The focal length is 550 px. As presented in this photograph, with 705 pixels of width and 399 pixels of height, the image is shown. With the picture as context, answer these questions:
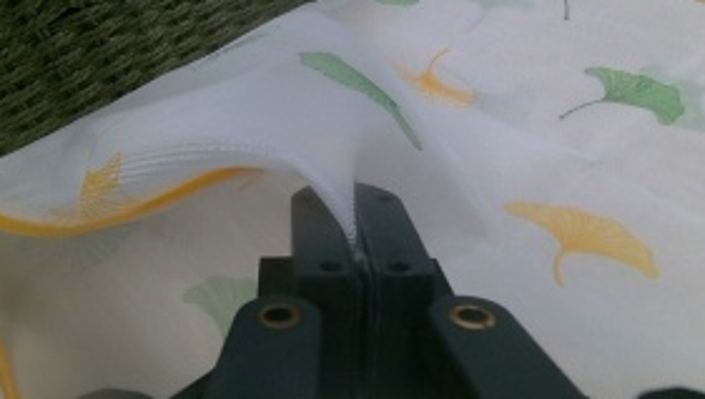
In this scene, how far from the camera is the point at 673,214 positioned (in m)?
0.24

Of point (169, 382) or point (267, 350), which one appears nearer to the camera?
point (267, 350)

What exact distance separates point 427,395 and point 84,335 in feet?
0.59

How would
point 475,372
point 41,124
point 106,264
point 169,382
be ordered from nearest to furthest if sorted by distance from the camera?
point 475,372 < point 169,382 < point 106,264 < point 41,124

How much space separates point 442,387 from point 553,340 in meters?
0.15

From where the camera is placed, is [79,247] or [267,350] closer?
[267,350]

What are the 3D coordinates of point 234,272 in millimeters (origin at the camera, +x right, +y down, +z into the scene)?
(-50, 31, 228)

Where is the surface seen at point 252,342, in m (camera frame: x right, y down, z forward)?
(-0.012, 0.017, 0.065)

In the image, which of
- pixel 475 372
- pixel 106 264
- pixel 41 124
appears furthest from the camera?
pixel 41 124

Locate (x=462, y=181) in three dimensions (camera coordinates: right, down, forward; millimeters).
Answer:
(50, -8, 258)

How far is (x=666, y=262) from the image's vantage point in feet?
0.74

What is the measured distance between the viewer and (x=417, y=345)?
0.08m

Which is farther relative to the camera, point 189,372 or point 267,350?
point 189,372

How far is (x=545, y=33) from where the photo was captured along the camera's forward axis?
33.5cm

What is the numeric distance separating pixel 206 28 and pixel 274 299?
0.946 ft

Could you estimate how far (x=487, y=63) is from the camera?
32.1 cm

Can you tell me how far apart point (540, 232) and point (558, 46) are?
140 millimetres

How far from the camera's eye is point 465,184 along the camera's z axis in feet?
0.85

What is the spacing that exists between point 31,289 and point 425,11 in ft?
0.94

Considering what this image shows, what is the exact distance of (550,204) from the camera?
0.25 metres

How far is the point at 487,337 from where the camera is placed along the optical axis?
0.07 metres

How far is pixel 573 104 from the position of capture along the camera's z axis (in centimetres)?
29.2

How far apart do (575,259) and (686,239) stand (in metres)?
0.04
